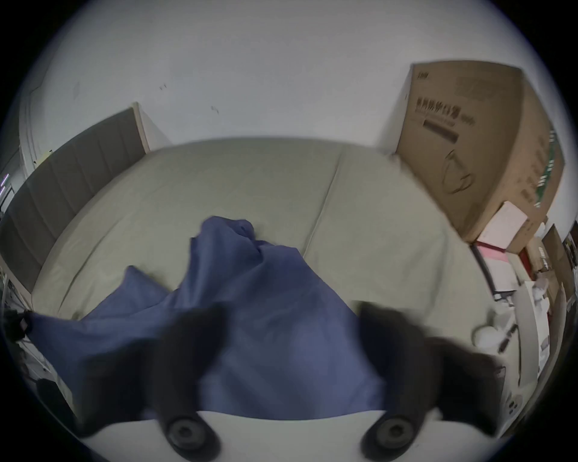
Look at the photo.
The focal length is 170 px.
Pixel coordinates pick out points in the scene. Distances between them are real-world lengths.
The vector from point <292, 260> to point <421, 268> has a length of 22.6 cm.
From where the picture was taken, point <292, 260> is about 23.1 cm away.
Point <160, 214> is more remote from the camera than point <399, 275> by 9.7 cm.
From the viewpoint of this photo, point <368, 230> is 29.5 cm away.
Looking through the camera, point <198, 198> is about 36.4 cm away.
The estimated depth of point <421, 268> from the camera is 23.4 cm.
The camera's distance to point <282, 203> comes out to 34.6 cm.
